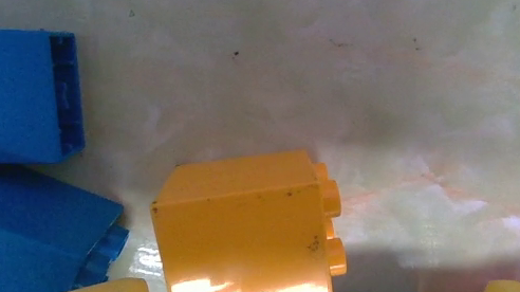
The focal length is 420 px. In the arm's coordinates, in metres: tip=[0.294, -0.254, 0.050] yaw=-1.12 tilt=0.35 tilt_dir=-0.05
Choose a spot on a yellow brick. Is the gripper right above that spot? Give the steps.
Yellow brick: at (248, 245)
Spot straight below the gripper: (312, 266)
Error right in the picture ~ -0.015 m
Error up in the picture ~ 0.006 m
Picture right, in the arm's axes = (cos(yaw), sin(yaw)) = (cos(-1.12), sin(-1.12)) = (0.436, -0.900)
Picture up, in the arm's axes = (-sin(yaw), cos(yaw)) = (0.900, 0.436)
Move = error right * picture right + error up * picture up = -0.015 * (0.436, -0.900) + 0.006 * (0.900, 0.436) = (-0.001, 0.016) m
Goal = tip + move = (0.294, -0.254) + (-0.001, 0.016) = (0.293, -0.238) m
Length of the move = sqrt((-0.001)**2 + 0.016**2) = 0.016 m
Lined up (within 0.02 m)? 0.016 < 0.02, so yes
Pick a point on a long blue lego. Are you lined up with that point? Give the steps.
Long blue lego: at (49, 239)
Spot straight below the gripper: (312, 266)
Error right in the picture ~ -0.059 m
Error up in the picture ~ 0.009 m
Picture right, in the arm's axes = (cos(yaw), sin(yaw)) = (cos(-1.12), sin(-1.12)) = (0.436, -0.900)
Picture up, in the arm's axes = (-sin(yaw), cos(yaw)) = (0.900, 0.436)
Move = error right * picture right + error up * picture up = -0.059 * (0.436, -0.900) + 0.009 * (0.900, 0.436) = (-0.018, 0.057) m
Goal = tip + move = (0.294, -0.254) + (-0.018, 0.057) = (0.276, -0.197) m
Length of the move = sqrt((-0.018)**2 + 0.057**2) = 0.060 m
Lined up (within 0.02 m)? 0.060 >= 0.02, so no
